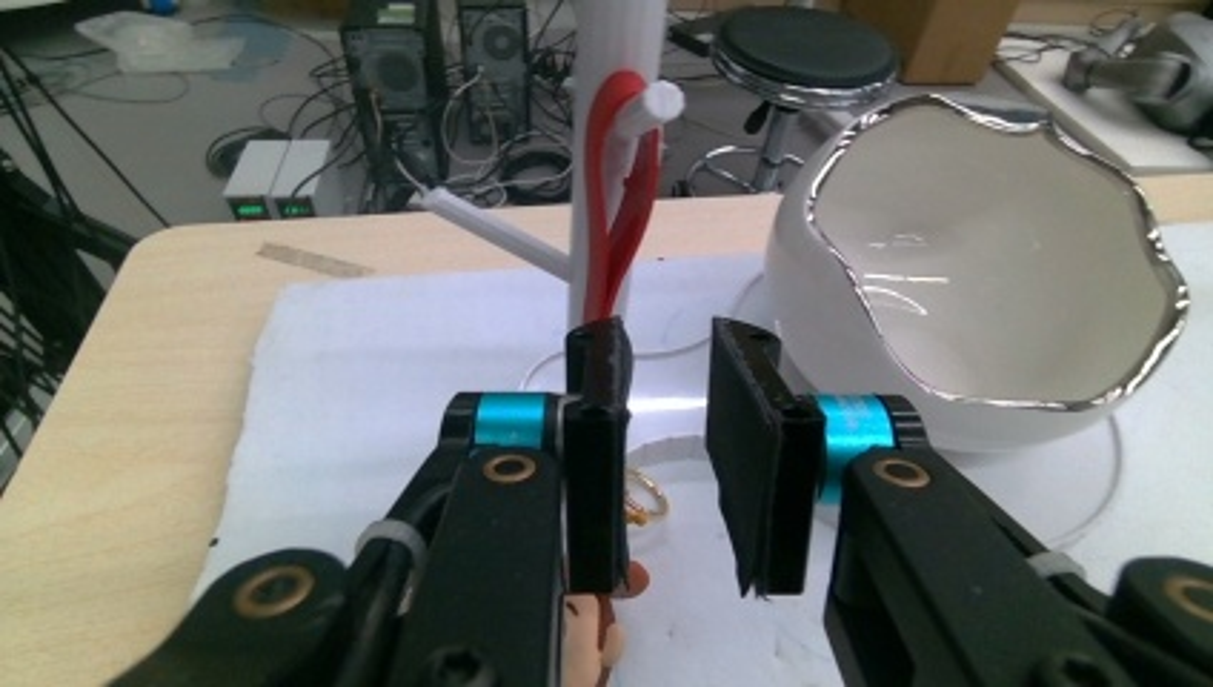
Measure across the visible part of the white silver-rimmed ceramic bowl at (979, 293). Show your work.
Physical span ≈ 12.6 cm
Edge pixels: (809, 160), (1125, 397)
Span in pixels = √((1125 - 809)² + (397 - 160)²) = 395 px
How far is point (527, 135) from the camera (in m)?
1.62
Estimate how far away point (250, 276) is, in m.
0.32
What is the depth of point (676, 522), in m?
0.23
